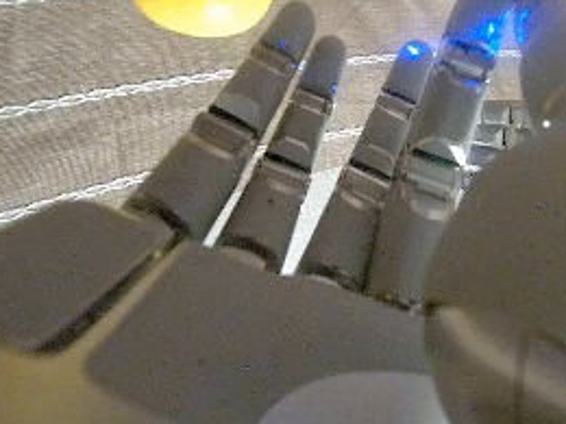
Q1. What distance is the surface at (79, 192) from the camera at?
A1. It's about 24.5 inches away.

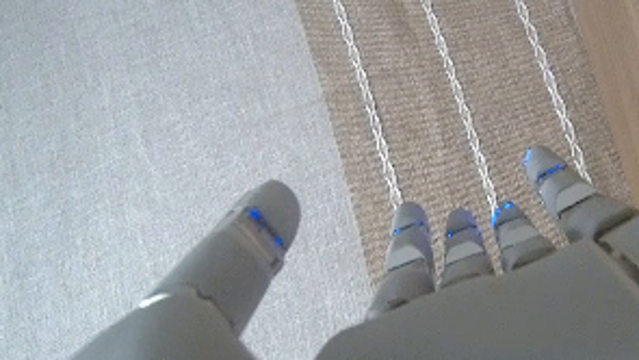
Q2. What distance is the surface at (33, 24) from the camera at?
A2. It's about 30.8 inches away.

